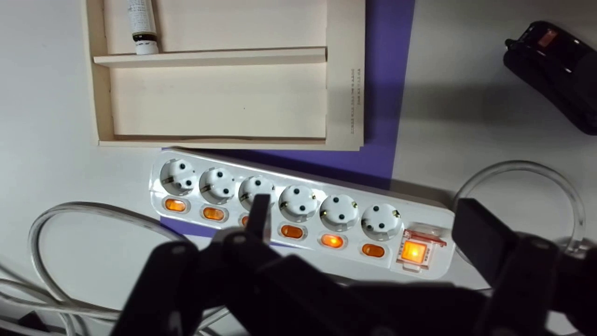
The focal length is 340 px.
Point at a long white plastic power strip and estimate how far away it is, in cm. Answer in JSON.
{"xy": [313, 224], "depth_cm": 34.4}
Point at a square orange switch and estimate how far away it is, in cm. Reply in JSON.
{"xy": [413, 251], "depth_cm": 33.9}
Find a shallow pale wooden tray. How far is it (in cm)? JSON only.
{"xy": [339, 108], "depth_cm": 33.4}
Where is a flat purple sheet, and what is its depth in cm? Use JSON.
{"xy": [382, 93], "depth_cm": 35.5}
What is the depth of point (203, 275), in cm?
11.0
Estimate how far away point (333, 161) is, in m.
0.371
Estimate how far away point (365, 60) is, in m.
0.351
